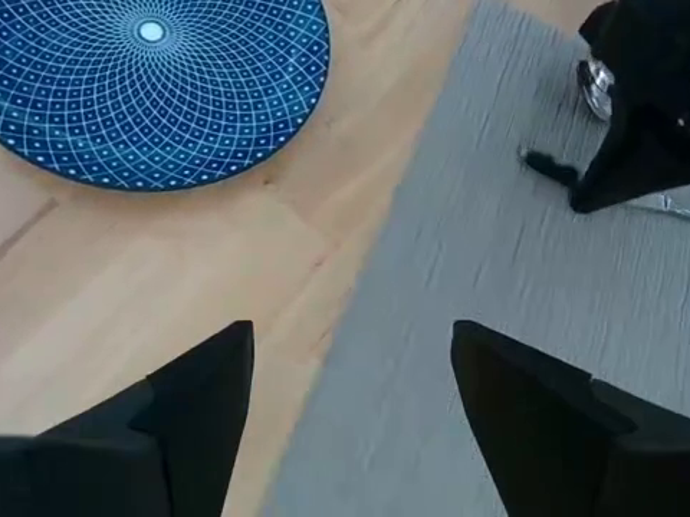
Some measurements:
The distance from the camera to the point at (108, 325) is 235mm.
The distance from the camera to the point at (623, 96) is 294mm.
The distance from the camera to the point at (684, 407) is 317mm.
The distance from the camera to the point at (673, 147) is 278mm.
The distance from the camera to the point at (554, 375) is 78mm.
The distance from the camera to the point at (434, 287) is 293mm.
